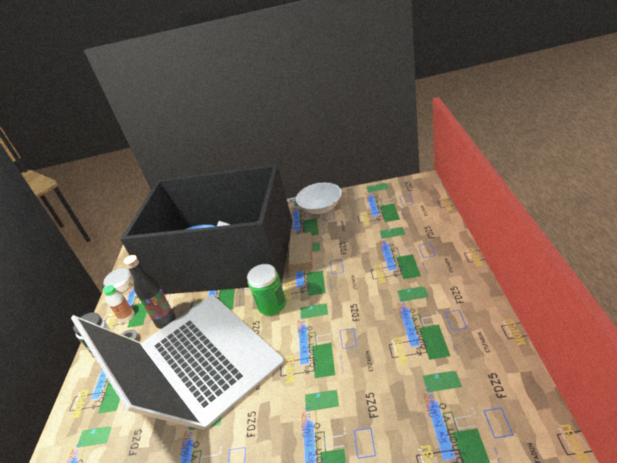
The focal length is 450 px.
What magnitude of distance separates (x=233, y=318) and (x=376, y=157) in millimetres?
1032

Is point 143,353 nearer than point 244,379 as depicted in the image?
No

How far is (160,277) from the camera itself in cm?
130.4

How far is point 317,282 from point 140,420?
1.810ft

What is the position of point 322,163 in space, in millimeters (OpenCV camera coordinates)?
(61, -288, 1933)

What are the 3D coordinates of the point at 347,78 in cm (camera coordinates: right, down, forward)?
(14.8, -58.1, 171.6)

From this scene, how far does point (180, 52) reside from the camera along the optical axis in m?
1.627

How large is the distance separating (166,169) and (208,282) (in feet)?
2.605

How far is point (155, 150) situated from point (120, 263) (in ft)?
1.812

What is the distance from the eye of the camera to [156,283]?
117.7 centimetres

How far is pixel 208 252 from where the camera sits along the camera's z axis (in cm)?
122.9

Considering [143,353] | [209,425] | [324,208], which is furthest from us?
[324,208]

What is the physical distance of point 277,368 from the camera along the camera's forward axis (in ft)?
3.479

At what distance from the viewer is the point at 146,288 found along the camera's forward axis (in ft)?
3.786

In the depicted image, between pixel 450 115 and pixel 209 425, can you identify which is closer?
pixel 209 425

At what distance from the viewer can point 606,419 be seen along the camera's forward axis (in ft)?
2.394

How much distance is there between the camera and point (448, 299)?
3.708 feet
